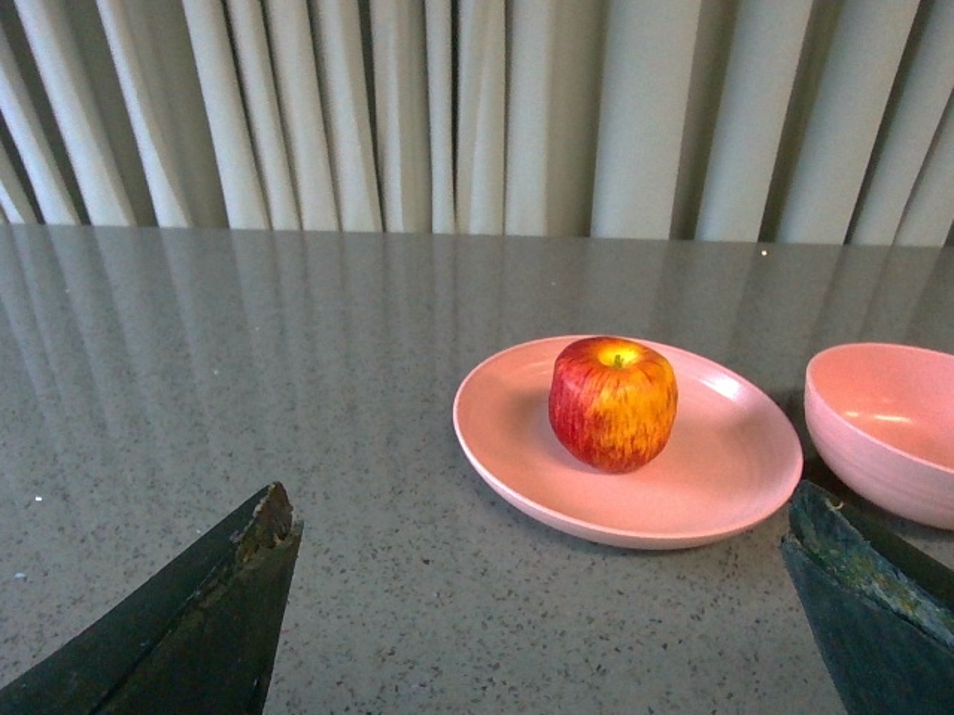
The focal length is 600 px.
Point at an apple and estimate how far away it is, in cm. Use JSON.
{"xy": [614, 393], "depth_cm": 29.7}
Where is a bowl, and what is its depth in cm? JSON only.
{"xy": [880, 398], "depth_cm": 36.9}
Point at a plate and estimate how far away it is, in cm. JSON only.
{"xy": [726, 469], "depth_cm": 33.1}
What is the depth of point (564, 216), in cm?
73.1
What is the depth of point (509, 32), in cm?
61.0
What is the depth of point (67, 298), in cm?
54.0
